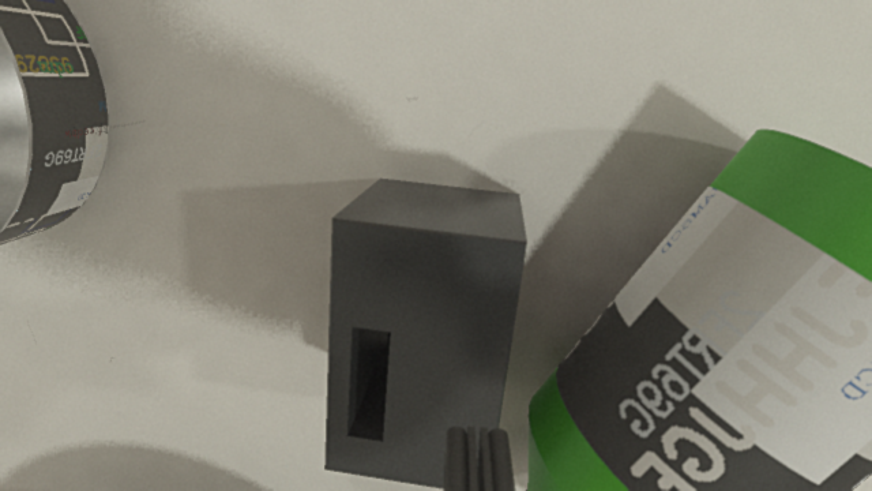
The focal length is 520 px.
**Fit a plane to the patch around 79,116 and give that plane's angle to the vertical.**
0 degrees.

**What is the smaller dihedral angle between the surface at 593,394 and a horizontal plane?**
65 degrees.

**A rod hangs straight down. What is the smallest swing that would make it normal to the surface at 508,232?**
90 degrees.

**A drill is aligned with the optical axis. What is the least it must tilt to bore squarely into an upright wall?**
71 degrees.

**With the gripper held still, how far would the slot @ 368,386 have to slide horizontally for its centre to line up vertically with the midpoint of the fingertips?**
2.5 cm.

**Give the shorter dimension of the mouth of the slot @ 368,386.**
0.8 cm.

